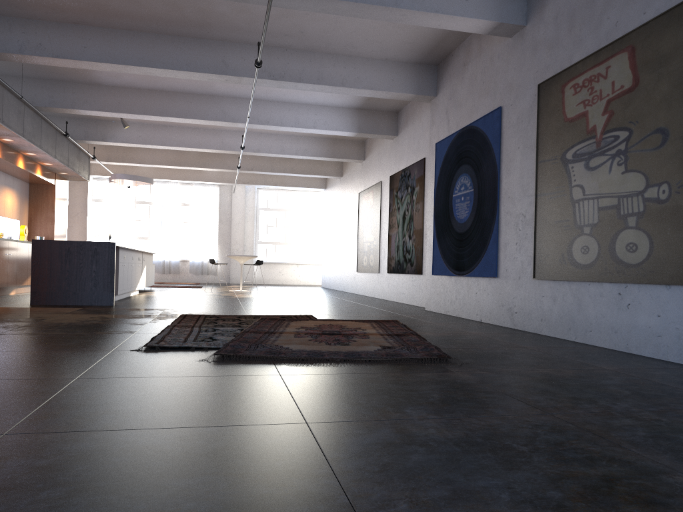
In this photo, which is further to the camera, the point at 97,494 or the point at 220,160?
the point at 220,160

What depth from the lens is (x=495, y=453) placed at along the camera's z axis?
2066mm

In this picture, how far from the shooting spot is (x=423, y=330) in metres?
6.36

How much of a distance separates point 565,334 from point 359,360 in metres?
2.62

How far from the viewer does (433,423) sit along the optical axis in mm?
2456

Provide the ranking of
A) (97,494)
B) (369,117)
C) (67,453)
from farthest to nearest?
(369,117), (67,453), (97,494)

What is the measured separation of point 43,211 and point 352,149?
7.47 m

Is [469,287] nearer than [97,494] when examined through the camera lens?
No

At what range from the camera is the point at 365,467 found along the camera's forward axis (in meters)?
1.88

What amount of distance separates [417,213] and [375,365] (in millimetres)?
7318

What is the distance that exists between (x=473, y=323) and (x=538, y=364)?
3.32 m

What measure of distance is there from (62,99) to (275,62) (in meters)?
4.63

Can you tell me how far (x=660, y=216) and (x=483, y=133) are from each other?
354 cm

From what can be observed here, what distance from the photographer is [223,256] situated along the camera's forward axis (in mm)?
22639

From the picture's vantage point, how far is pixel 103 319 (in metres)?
6.73

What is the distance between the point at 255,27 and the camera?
8.21 metres

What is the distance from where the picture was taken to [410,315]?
8.57m

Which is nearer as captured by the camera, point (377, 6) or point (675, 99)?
point (675, 99)

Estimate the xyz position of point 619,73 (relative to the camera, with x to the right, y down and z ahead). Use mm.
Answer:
(2183, -1690, 5093)

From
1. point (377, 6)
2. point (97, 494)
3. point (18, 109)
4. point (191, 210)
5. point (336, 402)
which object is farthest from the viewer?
point (191, 210)

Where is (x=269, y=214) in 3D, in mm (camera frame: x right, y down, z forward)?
(-3855, -2157, 23336)

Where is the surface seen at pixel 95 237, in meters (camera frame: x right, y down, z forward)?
(-9.93, -1.17, 21.65)

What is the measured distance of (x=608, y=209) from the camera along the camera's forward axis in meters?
5.19
